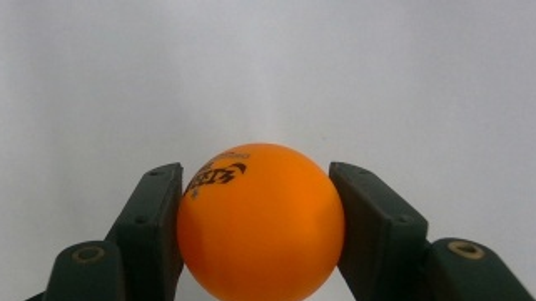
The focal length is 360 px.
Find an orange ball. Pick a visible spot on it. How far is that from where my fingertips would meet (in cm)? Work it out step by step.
Where the fingertips would meet: pixel (258, 228), depth ≈ 11.2 cm
Orange ball: pixel (261, 211), depth ≈ 8.1 cm
Ahead = object depth - fingertip depth = 8.1 - 11.2 = -3.1 cm
Right of the fingertips ≈ -0.2 cm
Down from the fingertips ≈ -0.6 cm
Straight-line distance = √(ahead² + right² + down²) = √((-3.1)² + (-0.2)² + (-0.6)²) = 3.2 cm
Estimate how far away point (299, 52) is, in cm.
16.9
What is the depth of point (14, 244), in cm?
17.3
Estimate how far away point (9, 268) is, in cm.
17.4
